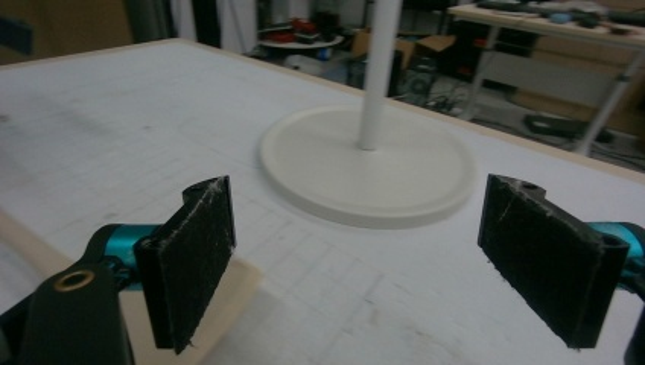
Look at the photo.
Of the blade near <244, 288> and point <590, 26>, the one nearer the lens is the blade near <244, 288>.
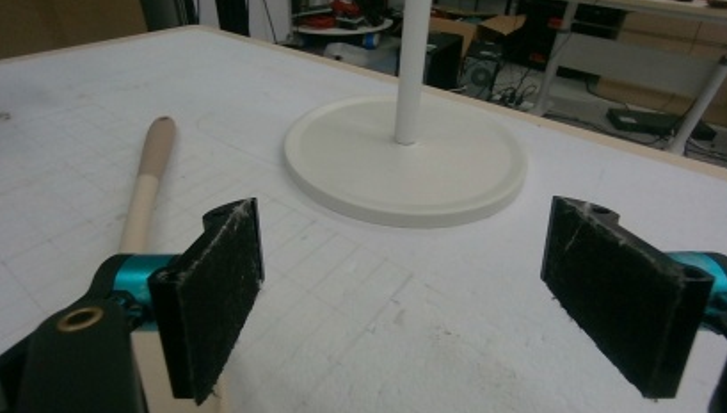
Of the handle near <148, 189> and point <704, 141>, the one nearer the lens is the handle near <148, 189>.
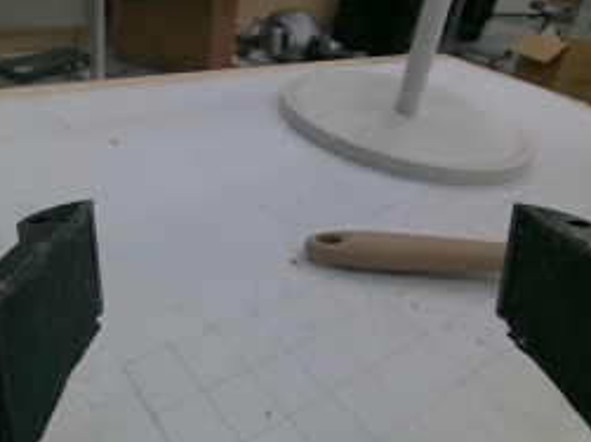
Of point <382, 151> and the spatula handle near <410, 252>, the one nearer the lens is the spatula handle near <410, 252>.
